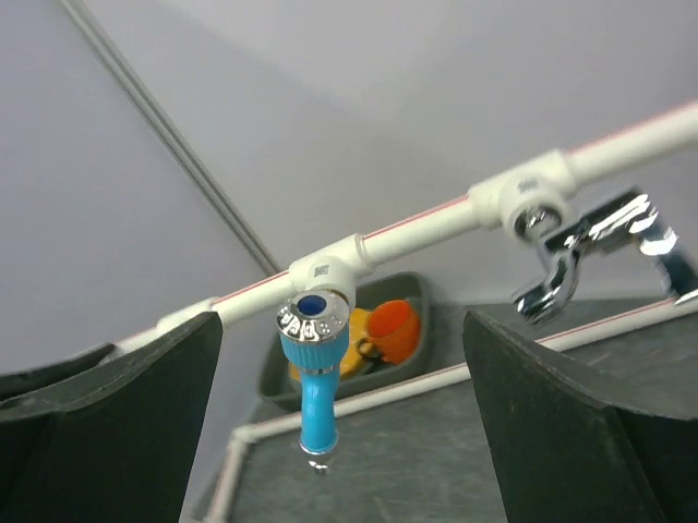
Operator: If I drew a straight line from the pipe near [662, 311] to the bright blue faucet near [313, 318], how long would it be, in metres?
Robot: 0.554 m
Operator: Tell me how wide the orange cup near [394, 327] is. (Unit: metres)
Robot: 0.095 m
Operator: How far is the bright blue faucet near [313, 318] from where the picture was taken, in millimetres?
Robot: 215 mm
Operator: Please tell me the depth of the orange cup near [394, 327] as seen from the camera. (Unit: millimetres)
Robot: 717 mm
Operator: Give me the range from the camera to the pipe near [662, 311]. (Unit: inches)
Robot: 21.9 in
